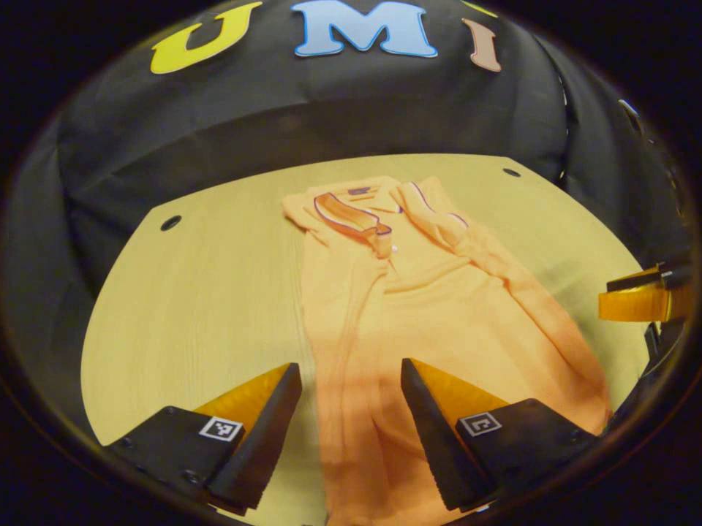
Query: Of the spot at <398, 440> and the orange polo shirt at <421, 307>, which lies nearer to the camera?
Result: the spot at <398, 440>
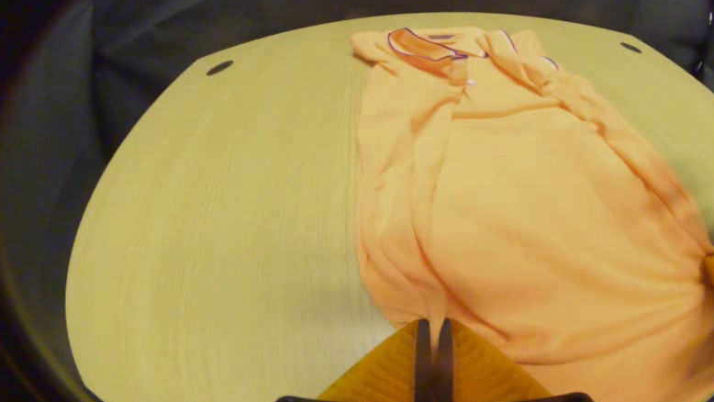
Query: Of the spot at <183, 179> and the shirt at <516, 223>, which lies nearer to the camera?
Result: the shirt at <516, 223>
